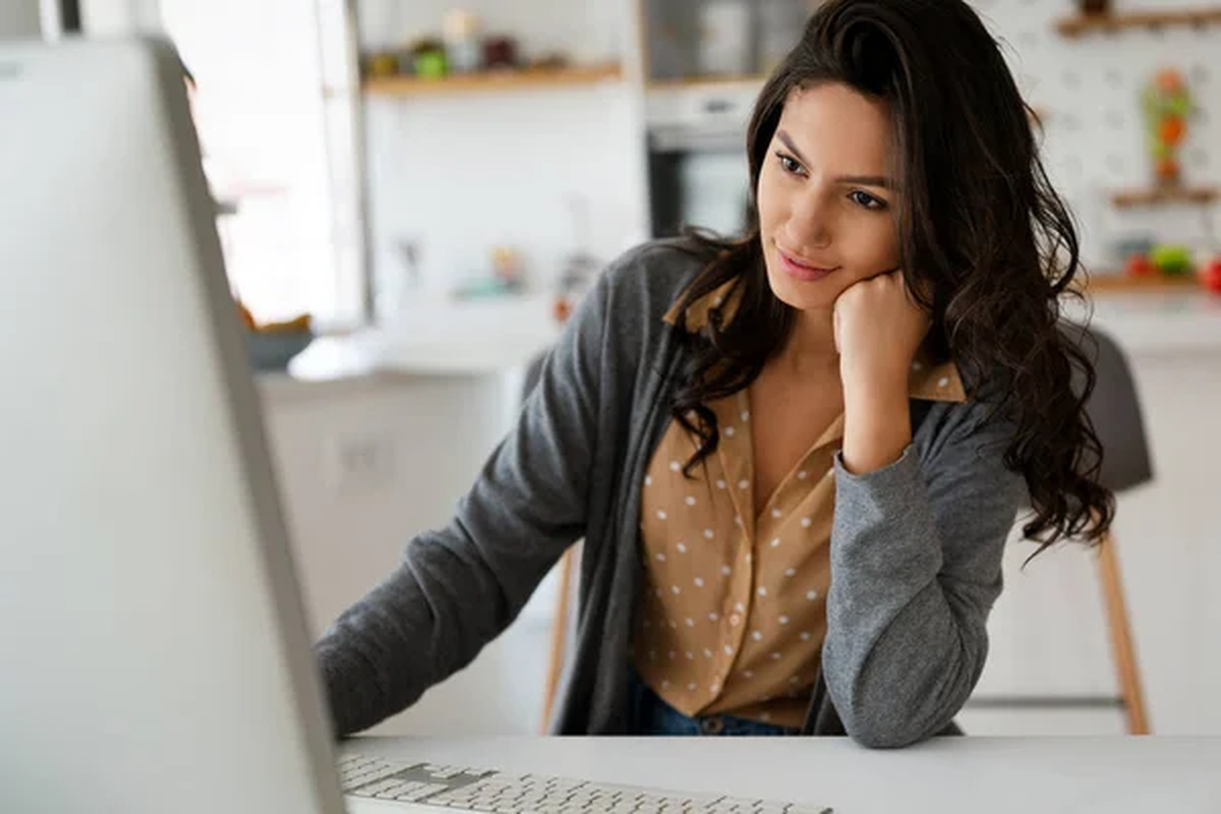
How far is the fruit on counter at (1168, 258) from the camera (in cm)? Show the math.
Edges: (1149, 260), (1192, 260)
Physical size ≈ 12.5 cm
Size in pixels = 1192 - 1149 = 43 px
Focal length ≈ 1500 px
Depth = focal length * physical size / size in pixels = 1500 * 12.5 / 43 = 436.0 cm
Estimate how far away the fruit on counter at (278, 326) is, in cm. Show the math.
Edges: (240, 314), (311, 329)
Physical size ≈ 14.7 cm
Size in pixels = sqrt((311 - 240)^2 + (329 - 314)^2) = 73 px
Depth = focal length * physical size / size in pixels = 1500 * 14.7 / 73 = 302.1 cm
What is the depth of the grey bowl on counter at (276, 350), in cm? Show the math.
Edges: (247, 340), (312, 339)
Physical size ≈ 13.3 cm
Size in pixels = sqrt((312 - 247)^2 + (340 - 339)^2) = 65 px
Depth = focal length * physical size / size in pixels = 1500 * 13.3 / 65 = 306.9 cm
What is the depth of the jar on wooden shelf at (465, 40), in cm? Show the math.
Edges: (460, 8), (466, 72)
Physical size ≈ 20.8 cm
Size in pixels = sqrt((466 - 460)^2 + (72 - 8)^2) = 64 px
Depth = focal length * physical size / size in pixels = 1500 * 20.8 / 64 = 487.5 cm
